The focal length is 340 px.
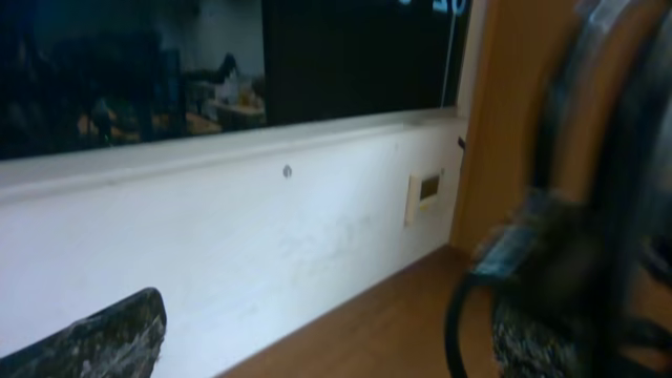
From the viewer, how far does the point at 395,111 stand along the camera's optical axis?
0.765 meters

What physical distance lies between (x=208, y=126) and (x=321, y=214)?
249 mm

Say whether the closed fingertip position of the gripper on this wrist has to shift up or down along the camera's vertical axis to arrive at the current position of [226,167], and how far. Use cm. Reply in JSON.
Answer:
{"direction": "up", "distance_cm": 6.5}

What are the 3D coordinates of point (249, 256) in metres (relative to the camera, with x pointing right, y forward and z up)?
(-0.139, 0.542, -0.106)

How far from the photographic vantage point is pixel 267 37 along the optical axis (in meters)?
0.509

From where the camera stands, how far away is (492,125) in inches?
33.88

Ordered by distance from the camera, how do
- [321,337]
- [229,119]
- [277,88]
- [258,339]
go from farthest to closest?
[321,337] > [258,339] > [277,88] > [229,119]

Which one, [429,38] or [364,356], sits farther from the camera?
[429,38]

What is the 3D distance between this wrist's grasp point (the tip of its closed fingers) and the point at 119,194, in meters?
0.387

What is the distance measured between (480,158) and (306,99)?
543 millimetres

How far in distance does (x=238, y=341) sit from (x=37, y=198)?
370 mm

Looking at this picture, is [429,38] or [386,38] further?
[429,38]

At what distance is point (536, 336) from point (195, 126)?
480 mm

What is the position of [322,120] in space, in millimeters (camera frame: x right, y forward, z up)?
(-25, 627, 128)

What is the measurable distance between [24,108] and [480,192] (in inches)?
36.26

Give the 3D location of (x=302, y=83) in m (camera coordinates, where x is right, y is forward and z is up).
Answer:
(-0.057, 0.576, 0.180)

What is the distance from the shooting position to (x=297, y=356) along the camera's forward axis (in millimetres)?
613

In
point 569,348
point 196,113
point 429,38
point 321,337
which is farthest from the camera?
point 429,38

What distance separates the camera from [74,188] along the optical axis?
360mm

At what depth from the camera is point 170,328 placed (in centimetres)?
48.2

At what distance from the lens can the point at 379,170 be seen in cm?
70.5

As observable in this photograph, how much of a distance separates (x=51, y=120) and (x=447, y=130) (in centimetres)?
75.9

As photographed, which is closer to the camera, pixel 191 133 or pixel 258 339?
pixel 191 133

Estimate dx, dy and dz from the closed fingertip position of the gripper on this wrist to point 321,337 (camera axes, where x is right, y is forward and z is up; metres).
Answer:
(-0.028, 0.563, -0.252)

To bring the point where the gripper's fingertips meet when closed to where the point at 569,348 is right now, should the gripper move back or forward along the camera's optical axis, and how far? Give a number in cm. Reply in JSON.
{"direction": "back", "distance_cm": 2.7}

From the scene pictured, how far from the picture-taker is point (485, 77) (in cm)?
85.0

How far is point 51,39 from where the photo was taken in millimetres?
354
